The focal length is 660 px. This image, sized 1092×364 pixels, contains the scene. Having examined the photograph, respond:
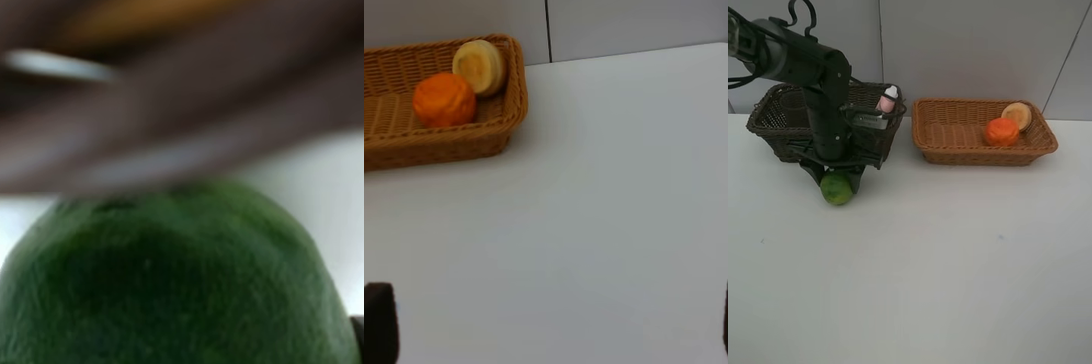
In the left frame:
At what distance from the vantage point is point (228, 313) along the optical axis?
83 millimetres

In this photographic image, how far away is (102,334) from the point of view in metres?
0.080

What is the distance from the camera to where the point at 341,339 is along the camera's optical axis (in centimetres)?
9.4

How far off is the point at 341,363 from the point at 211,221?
1.05 inches

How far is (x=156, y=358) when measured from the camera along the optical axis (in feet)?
0.260

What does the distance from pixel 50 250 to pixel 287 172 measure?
0.194 ft

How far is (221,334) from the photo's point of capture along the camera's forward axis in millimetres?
81

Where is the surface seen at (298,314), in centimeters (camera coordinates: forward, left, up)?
(8.8, -1.5, -1.7)

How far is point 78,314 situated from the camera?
0.082 meters

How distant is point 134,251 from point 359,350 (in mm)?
43

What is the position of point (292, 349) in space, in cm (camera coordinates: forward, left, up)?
(8.5, -1.4, -2.1)

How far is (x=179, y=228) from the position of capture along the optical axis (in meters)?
0.090

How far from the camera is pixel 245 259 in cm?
8.9

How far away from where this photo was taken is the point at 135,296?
0.082 m

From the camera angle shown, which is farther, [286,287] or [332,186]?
[332,186]

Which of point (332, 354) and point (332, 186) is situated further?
point (332, 186)

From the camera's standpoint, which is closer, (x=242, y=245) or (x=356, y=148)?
(x=242, y=245)

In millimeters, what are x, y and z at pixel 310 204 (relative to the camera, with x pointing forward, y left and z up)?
(134, -25, -4)
